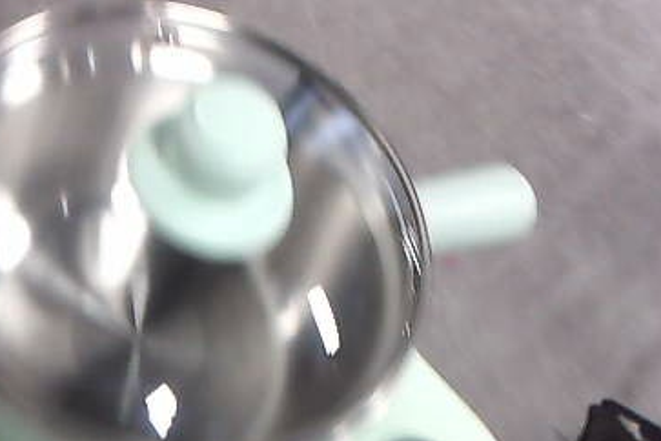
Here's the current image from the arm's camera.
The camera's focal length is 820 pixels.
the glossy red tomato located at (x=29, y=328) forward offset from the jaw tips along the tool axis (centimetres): Glossy red tomato not visible.
side shift to align with the lid located at (x=173, y=221) (centimetres; count right as positive): -3.2
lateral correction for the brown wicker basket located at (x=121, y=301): Not visible.
